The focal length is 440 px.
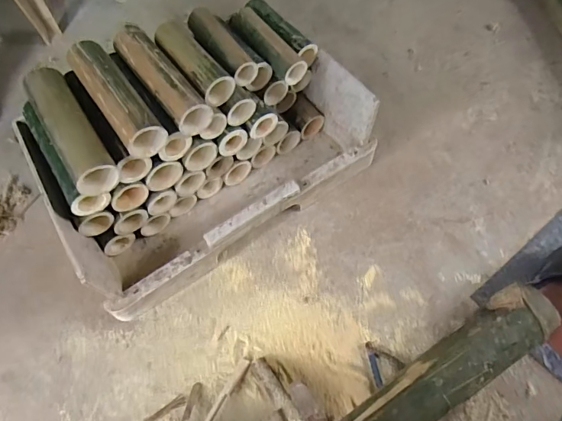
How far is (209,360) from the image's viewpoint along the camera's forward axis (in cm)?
76.6

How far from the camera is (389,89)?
1074 millimetres

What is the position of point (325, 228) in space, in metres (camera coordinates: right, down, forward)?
(0.090, 0.036, 0.888)

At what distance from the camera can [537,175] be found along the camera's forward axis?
955mm

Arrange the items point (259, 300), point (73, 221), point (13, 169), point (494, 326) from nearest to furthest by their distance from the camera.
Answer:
point (494, 326)
point (73, 221)
point (259, 300)
point (13, 169)

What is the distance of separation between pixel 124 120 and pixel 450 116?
75.0cm

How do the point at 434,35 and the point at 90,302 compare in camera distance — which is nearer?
the point at 90,302

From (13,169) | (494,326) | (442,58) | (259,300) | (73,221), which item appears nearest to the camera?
(494,326)

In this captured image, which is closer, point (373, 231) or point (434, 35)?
point (373, 231)

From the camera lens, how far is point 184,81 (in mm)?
718

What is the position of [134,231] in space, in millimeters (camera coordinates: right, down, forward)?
(-281, 40, 835)

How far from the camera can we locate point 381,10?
1221mm

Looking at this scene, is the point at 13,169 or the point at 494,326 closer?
the point at 494,326

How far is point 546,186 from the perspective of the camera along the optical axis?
93.8 centimetres

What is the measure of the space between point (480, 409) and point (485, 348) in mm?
274

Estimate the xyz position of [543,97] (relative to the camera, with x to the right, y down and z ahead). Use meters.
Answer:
(0.628, -0.272, 1.060)

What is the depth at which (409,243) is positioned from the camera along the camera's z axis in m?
0.88

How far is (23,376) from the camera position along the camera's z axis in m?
0.77

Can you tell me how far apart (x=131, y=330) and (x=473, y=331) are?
57.0 centimetres

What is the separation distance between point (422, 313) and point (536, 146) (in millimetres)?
501

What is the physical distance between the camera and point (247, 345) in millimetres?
778

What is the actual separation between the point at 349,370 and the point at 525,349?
0.993ft

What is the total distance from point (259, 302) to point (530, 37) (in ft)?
3.27
